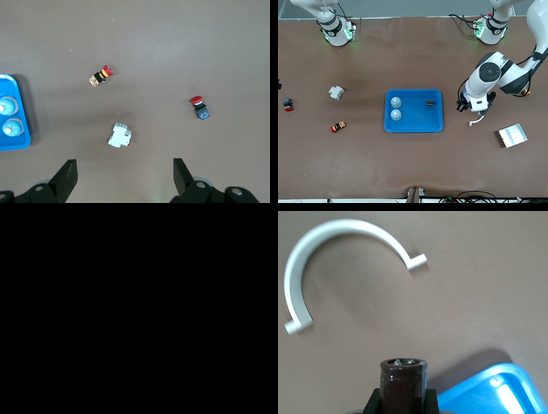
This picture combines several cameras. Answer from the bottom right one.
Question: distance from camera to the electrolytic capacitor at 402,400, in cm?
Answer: 12.7 cm

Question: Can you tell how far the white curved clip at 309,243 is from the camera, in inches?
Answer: 10.8 in

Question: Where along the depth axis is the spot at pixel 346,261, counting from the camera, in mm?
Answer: 295 mm

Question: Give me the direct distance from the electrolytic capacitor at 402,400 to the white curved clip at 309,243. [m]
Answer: 0.231 m

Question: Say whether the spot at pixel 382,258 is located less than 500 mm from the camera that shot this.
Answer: Yep

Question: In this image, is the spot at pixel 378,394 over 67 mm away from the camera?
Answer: Yep

